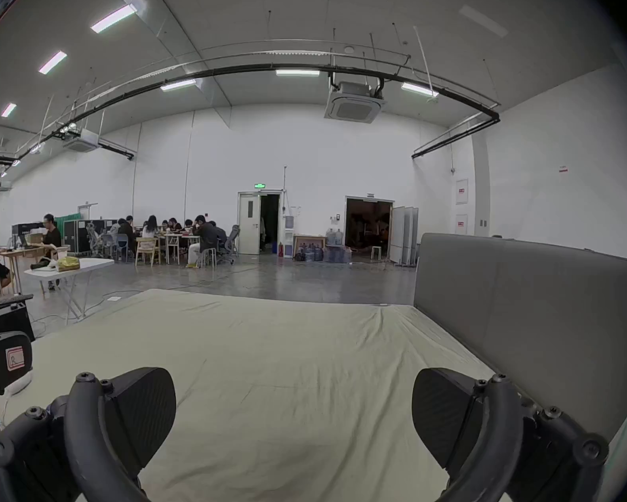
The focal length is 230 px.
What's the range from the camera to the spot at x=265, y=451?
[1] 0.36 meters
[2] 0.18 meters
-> [1] 0.36 meters
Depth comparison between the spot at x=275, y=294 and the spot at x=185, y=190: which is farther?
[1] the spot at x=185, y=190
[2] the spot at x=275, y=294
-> [1] the spot at x=185, y=190
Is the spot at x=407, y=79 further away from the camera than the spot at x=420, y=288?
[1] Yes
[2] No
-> [1] Yes
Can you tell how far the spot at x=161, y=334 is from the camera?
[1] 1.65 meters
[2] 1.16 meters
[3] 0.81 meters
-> [3] 0.81 meters
